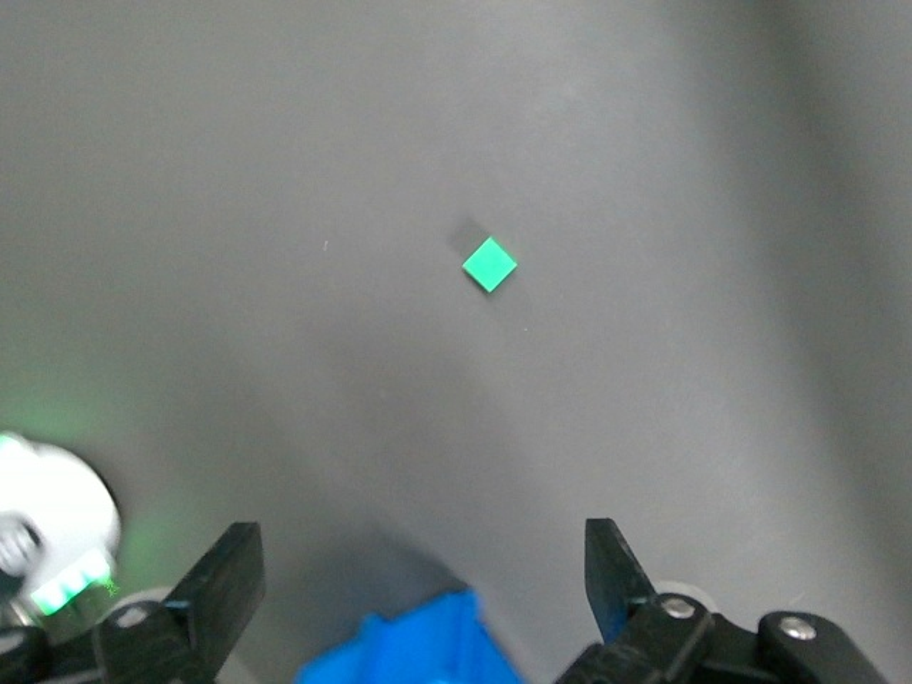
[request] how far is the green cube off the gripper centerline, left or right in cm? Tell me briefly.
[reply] Maybe 3.7 cm right.
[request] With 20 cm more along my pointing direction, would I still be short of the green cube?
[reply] Yes
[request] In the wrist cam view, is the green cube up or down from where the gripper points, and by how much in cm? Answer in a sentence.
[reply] Offset is 11.0 cm up.
